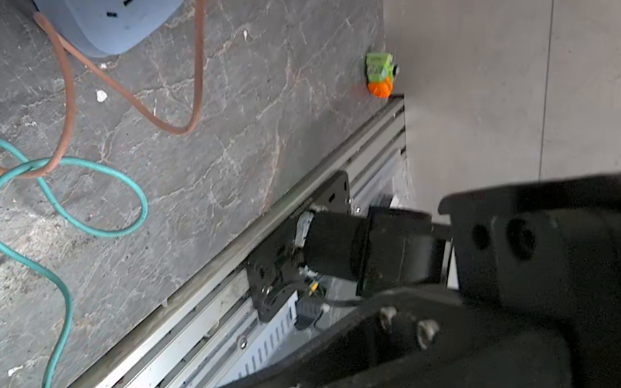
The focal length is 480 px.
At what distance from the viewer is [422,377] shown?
9.6 centimetres

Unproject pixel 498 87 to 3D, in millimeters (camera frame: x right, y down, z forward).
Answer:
(234, -130, 692)

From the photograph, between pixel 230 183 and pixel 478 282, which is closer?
pixel 478 282

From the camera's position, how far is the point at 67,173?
0.257m

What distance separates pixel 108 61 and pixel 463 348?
0.256 meters

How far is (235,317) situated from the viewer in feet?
1.398

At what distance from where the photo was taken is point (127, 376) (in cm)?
31.8

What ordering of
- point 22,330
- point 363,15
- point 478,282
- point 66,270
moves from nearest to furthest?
point 478,282 < point 22,330 < point 66,270 < point 363,15

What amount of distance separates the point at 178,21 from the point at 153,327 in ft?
0.681

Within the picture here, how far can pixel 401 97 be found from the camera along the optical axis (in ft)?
2.469

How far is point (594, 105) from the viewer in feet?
2.138

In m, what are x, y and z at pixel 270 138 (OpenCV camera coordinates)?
(-0.041, -0.049, 0.449)

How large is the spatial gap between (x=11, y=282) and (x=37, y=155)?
6.7 centimetres

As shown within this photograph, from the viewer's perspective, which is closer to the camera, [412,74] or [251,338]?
[251,338]

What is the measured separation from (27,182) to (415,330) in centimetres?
21.5

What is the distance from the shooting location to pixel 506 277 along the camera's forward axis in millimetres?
111

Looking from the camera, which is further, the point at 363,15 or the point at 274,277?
the point at 363,15

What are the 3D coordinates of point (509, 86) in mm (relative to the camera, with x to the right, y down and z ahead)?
(245, -130, 685)

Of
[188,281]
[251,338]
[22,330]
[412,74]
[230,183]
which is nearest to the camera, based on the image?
[22,330]

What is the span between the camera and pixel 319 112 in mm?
530

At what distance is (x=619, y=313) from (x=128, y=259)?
276 millimetres

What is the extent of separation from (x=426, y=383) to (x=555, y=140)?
660 millimetres

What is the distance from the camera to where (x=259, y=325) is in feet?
1.507
